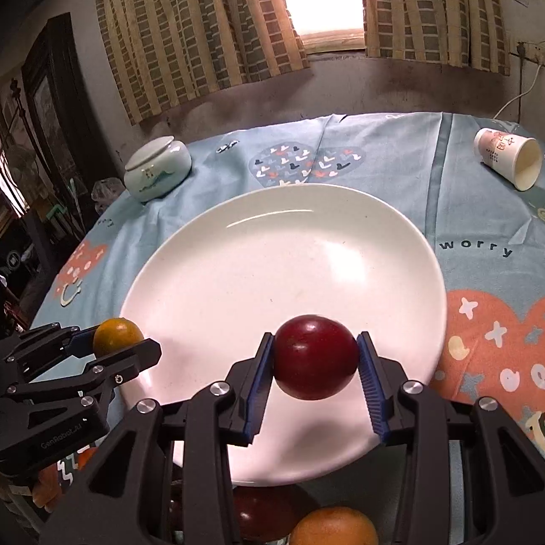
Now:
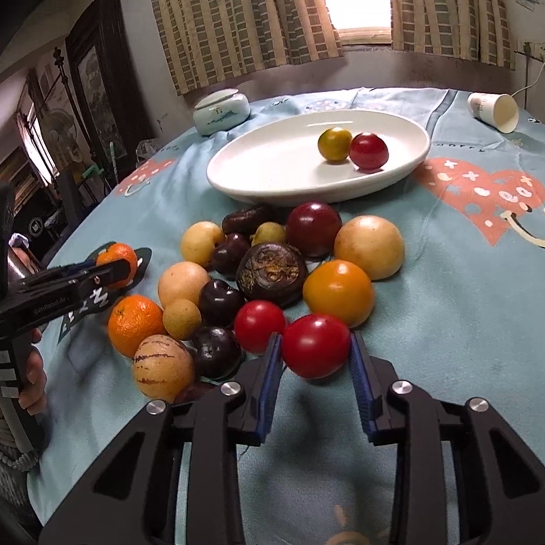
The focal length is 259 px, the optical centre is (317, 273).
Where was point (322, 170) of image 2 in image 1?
hidden
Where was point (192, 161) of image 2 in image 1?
[118, 265]
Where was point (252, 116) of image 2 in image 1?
[194, 171]
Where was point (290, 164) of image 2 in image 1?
[223, 320]
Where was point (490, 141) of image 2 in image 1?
[516, 223]
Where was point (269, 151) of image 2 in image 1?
[198, 273]
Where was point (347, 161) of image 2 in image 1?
hidden
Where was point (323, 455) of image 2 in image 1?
out of view
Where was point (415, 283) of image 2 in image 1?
out of view
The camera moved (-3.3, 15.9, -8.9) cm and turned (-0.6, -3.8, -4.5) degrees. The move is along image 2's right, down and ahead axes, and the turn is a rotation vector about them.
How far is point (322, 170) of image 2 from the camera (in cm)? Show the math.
In image 1: hidden, so can't triangulate
Estimated depth ≈ 26.2 cm
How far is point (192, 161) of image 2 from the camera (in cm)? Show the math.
In image 1: (118, 265)
Lens distortion: too large to triangulate
Estimated depth ≈ 38.3 cm
